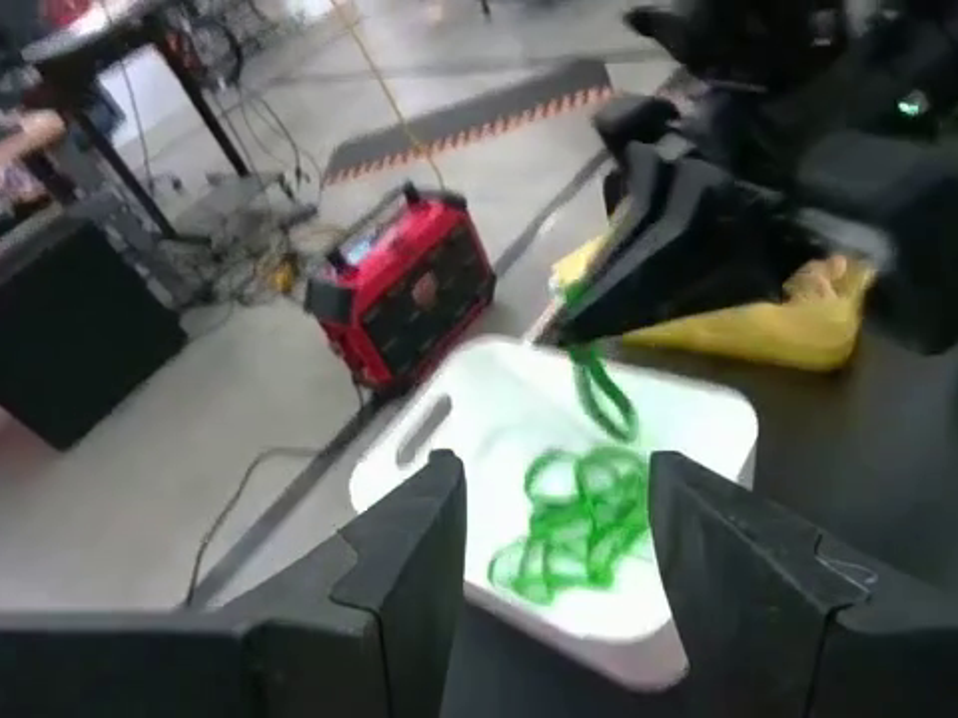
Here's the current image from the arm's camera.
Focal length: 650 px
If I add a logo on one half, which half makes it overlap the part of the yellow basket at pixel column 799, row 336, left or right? right
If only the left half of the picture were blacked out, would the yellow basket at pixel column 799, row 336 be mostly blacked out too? no
